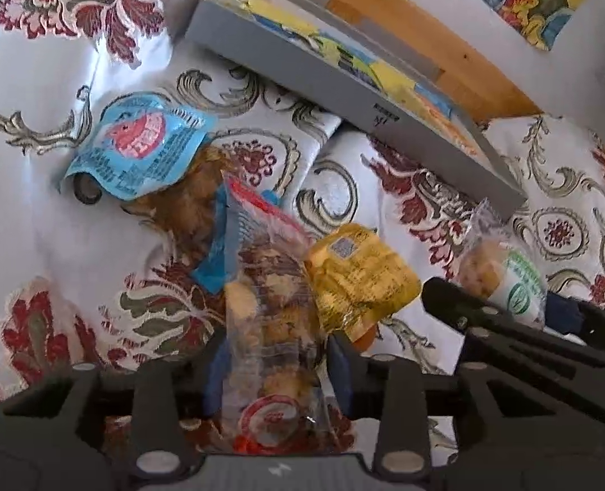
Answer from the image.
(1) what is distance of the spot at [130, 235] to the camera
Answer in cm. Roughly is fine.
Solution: Approximately 19 centimetres.
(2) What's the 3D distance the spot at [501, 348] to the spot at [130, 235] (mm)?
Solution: Approximately 166 millimetres.
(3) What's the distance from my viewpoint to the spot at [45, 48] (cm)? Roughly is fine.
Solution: Approximately 19 centimetres.
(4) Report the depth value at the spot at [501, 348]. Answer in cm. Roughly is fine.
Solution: Approximately 12 centimetres.
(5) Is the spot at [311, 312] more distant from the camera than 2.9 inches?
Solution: Yes.
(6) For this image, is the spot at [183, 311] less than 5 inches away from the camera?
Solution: No.
